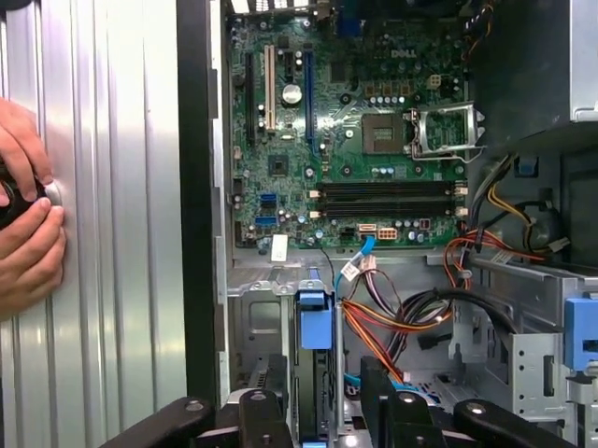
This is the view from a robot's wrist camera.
Operator: between the ribbed metal table seen at (103, 233) and the disk seen at (315, 397) which is further from camera
Robot: The ribbed metal table.
Operator: 60cm — is the point at (273, 193) closer than that to the camera? Write 1 for yes and 0 for no.
Robot: 1
Operator: Depth of the point at (86, 220) from the viewer? No need to be exact.
Robot: Approx. 41cm.
